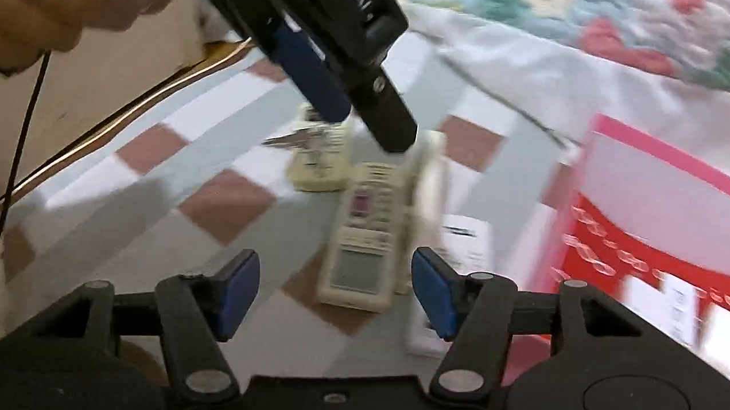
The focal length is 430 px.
the white TCL remote at (x=360, y=269) physical width: 2.1 inches
the white TCL remote at (x=360, y=269) z-depth: 11.9 inches
estimated depth of the pink box: 11.2 inches
